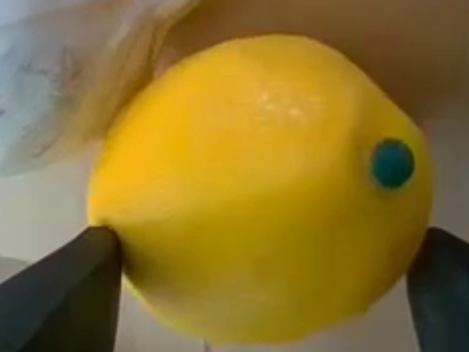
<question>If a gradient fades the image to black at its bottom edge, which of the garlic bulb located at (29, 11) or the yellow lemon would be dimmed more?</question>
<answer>the yellow lemon</answer>
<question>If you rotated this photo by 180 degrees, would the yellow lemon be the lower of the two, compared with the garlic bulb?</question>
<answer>no</answer>
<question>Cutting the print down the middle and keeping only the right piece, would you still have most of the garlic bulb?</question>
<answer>no</answer>
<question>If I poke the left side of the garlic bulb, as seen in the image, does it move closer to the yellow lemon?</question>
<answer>yes</answer>
